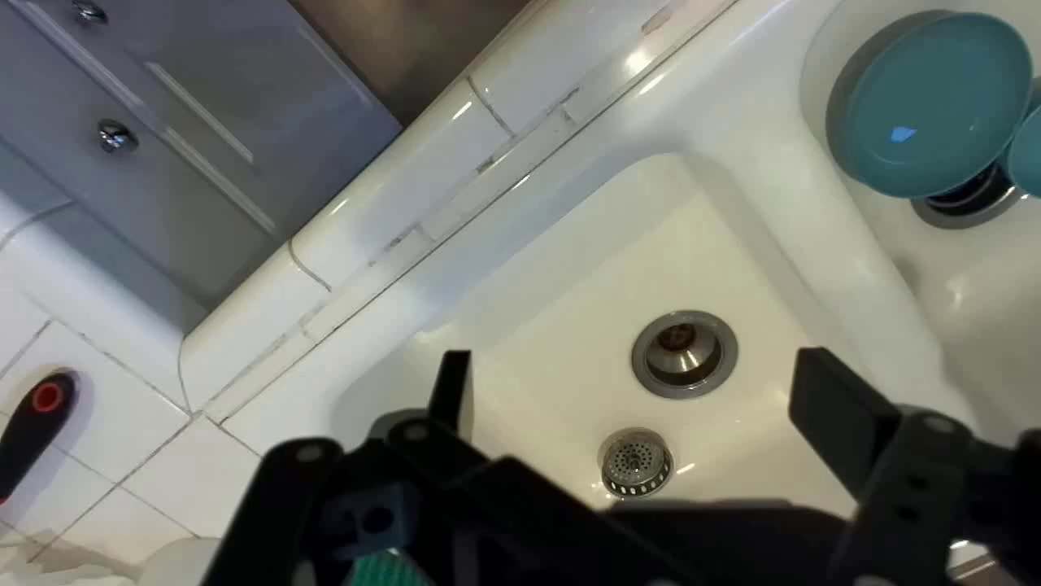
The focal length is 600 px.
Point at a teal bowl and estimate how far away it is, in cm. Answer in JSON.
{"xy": [930, 94], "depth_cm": 48.0}
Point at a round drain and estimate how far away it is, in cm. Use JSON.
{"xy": [685, 348], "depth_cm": 65.1}
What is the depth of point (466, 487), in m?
0.09
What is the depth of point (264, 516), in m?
0.09
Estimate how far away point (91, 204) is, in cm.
44.2
